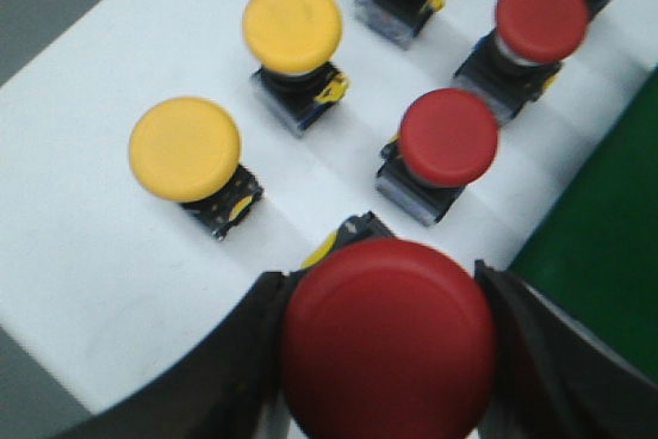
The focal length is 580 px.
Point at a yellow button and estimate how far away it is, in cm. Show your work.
Position in the image: (184, 142)
Endpoints: (146, 188), (223, 110)
Apparent size = √((223 − 146)² + (188 − 110)²) = 110 px
Actual size ≈ 3.8 cm
Distance = focal length × actual size ÷ apparent size = 580 × 3.8 ÷ 110 = 20.0 cm
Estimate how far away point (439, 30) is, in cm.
31.3
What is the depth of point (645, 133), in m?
0.232
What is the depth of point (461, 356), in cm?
9.9
